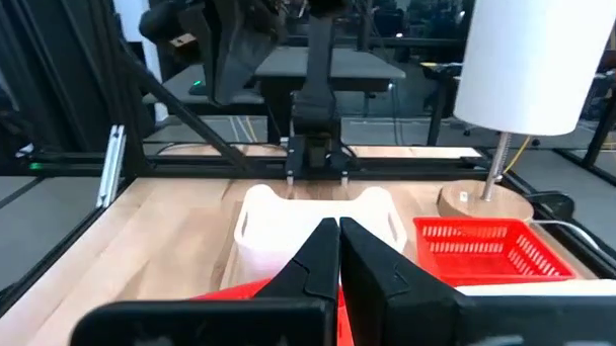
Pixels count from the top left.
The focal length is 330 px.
What's the distance from my viewpoint to point (20, 141)? Tell me briefly. The camera is separated from point (20, 141) by 63.5 cm.
Which is more close to camera, point (131, 62) or point (61, 69)? Tell me briefly. The nearer to the camera, of point (131, 62) and point (61, 69), is point (131, 62).
Work out how far point (498, 30) is from the camera's viewpoint. Tell me briefly. Point (498, 30) lies at roughly 41.1 cm from the camera.
How long would a straight line from point (498, 30) to point (108, 291) be? Tell me briefly. In the real scene, point (498, 30) and point (108, 291) are separated by 57.8 cm, point to point.
how far between point (131, 62) and point (20, 141)
Tell me briefly. As the crow flies, point (131, 62) to point (20, 141) is 29.5 cm.
Quick check: how far is point (61, 69) from point (131, 128)? Tell me briefly. The segment joining point (61, 69) and point (131, 128) has a length of 225.6 cm.
What is the depth value of point (209, 149)? Tell me briefly. The z-distance from the camera to point (209, 149) is 76.5 cm.
